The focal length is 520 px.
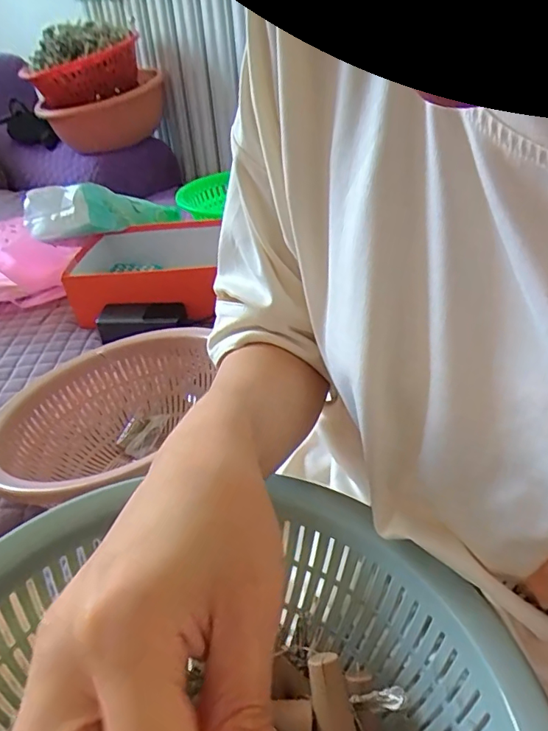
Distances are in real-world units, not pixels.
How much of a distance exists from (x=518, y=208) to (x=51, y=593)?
0.995 ft

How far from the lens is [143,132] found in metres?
1.42

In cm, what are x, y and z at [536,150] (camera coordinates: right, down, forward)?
(8.8, -7.2, 17.3)

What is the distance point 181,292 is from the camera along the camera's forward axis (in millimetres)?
780

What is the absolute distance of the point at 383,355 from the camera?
0.24 m

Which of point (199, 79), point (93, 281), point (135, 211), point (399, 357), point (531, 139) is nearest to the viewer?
point (531, 139)

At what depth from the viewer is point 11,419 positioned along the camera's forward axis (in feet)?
1.85

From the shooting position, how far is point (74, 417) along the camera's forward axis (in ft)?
2.12

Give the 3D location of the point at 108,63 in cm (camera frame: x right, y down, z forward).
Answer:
(-37.5, -68.6, 116.9)

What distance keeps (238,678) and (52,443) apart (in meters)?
0.56

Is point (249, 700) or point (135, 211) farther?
point (135, 211)

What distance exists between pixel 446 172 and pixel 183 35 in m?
1.31

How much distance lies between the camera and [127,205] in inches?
35.45

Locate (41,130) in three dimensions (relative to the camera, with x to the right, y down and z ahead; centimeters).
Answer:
(-65.0, -65.6, 144.0)

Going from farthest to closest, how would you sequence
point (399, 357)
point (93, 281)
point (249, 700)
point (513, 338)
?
point (93, 281), point (399, 357), point (513, 338), point (249, 700)

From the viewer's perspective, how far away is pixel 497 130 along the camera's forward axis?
18.0cm

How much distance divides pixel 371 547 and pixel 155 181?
1.34 m

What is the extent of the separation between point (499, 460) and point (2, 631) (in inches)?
10.35

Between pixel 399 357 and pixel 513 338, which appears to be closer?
pixel 513 338

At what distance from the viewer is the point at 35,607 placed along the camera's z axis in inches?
11.26

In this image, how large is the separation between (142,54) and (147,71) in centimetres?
4.2

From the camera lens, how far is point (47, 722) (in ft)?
0.40
